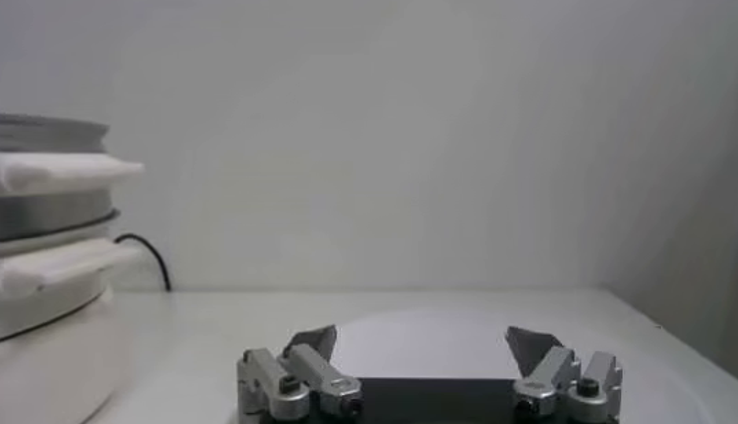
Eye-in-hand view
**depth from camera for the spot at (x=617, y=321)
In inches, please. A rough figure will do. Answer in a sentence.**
From the viewpoint of this photo, the spot at (x=617, y=321) is 20 inches away.

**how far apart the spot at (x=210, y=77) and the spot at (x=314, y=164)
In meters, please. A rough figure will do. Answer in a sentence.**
Going straight from the spot at (x=210, y=77) to the spot at (x=314, y=164) covers 0.18 meters.

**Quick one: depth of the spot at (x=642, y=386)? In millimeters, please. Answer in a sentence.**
Measured from the camera, the spot at (x=642, y=386) is 320 millimeters away.

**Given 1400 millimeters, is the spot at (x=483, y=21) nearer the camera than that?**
Yep.

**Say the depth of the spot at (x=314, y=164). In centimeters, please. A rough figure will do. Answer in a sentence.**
The spot at (x=314, y=164) appears at a camera distance of 63 centimeters.

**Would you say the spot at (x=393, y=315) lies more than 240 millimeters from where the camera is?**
Yep.

